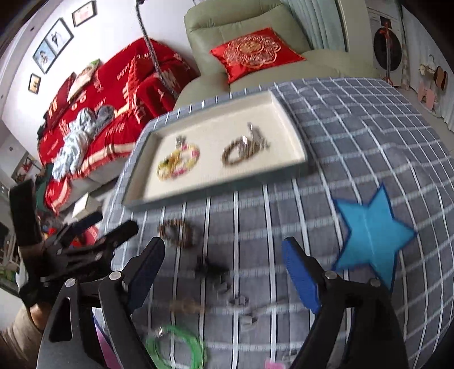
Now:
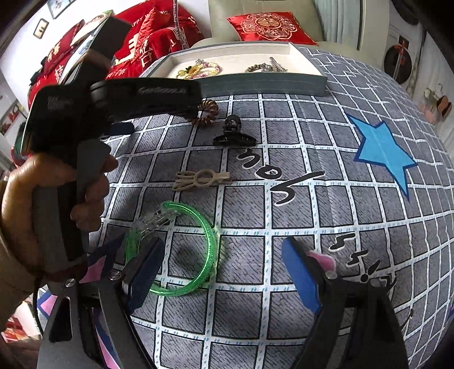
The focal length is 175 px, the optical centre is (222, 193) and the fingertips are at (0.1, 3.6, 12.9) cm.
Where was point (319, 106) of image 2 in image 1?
[300, 200]
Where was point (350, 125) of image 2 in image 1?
[335, 218]
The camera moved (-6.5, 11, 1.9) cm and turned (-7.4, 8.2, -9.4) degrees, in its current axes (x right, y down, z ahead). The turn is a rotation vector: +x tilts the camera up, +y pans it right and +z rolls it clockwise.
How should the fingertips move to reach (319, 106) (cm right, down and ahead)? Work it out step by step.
In image 1: (300, 200)
Lens distortion: too large to triangulate
Depth by eye ≈ 18.5 cm
Right of the camera ≈ 13.0 cm
Down from the camera ≈ -11.6 cm
Offset = (right, down, depth) - fingertips = (13.0, -11.6, 18.5) - (0.1, 3.6, 12.9) = (12.9, -15.2, 5.6) cm
Would closing now pinch that exact spot? no
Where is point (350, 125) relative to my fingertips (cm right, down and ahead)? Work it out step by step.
In image 1: (335, 218)
Lens distortion: too large to triangulate
Depth by eye ≈ 16.5 cm
Right of the camera ≈ 16.3 cm
Down from the camera ≈ -8.7 cm
Offset = (right, down, depth) - fingertips = (16.3, -8.7, 16.5) - (0.1, 3.6, 12.9) = (16.2, -12.3, 3.6) cm
Would closing now pinch that exact spot? no
